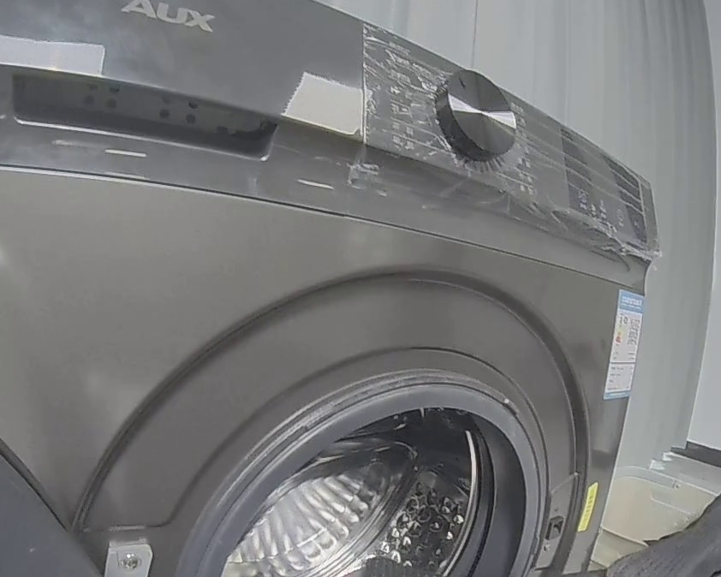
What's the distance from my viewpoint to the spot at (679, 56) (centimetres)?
177.2
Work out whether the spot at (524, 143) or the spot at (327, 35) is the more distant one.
spot at (524, 143)
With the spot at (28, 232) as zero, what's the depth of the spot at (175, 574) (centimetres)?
4.0
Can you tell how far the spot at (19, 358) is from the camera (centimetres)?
16.6
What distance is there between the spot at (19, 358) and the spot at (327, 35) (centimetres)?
22.7
